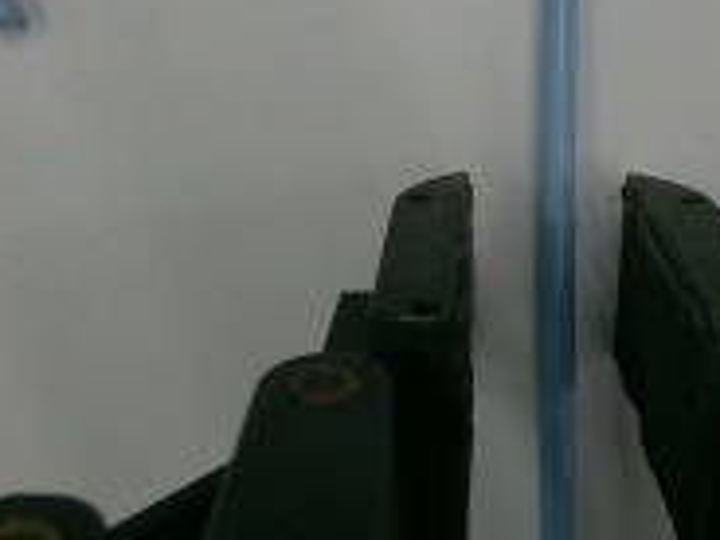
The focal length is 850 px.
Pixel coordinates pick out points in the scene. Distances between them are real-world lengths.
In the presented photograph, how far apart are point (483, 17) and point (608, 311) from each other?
0.138ft

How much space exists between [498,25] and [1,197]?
7.0 centimetres

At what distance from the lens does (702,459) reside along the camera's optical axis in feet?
0.23

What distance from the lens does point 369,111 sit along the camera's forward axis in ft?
0.37

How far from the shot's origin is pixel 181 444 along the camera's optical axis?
114 mm

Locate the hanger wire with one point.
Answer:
[553, 119]

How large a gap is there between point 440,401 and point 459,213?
0.02m

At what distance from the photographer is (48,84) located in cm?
11.9

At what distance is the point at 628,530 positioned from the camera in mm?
106

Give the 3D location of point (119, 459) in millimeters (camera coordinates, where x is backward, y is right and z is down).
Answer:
(-115, -30, 24)

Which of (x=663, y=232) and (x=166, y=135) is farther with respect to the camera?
(x=166, y=135)

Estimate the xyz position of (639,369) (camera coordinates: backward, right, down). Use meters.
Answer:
(-0.084, 0.028, 0.010)

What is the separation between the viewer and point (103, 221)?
4.61 inches

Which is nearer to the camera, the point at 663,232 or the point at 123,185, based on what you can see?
the point at 663,232

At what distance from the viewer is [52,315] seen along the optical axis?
118mm

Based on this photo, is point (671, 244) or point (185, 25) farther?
point (185, 25)

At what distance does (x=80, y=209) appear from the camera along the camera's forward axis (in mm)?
118
